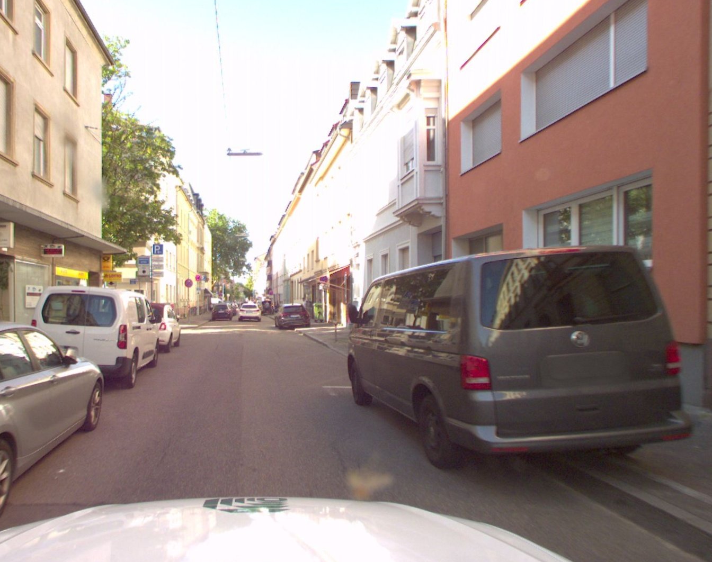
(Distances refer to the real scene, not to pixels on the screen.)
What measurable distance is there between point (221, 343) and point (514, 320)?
15.2 m

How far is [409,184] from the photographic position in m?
16.6

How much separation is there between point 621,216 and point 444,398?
5.95 metres

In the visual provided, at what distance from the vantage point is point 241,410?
6938 millimetres

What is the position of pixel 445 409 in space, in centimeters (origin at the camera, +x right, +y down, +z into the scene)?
(72, 111, 473)

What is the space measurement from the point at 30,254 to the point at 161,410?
9222 millimetres

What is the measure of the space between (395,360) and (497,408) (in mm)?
1559

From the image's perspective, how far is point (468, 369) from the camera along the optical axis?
4.48 metres

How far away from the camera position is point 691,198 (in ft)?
25.1

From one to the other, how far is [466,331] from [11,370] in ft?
12.8

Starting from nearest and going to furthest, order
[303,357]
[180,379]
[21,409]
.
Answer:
1. [21,409]
2. [180,379]
3. [303,357]

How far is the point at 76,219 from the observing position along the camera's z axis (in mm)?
16913

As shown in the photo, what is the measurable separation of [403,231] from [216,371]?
33.7 feet

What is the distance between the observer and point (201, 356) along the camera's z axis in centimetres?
1375

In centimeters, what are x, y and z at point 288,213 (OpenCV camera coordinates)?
(-841, -779, 6082)

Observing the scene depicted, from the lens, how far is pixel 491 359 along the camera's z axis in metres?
4.46

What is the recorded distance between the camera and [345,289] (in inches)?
1196

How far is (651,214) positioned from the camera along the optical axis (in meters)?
8.25

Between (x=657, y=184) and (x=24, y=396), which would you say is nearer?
(x=24, y=396)

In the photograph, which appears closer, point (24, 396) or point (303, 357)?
point (24, 396)

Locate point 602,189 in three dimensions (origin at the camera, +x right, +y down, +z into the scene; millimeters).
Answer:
(3849, -1458, 9700)

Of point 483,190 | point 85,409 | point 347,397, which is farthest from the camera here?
point 483,190

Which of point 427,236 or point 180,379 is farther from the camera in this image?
point 427,236
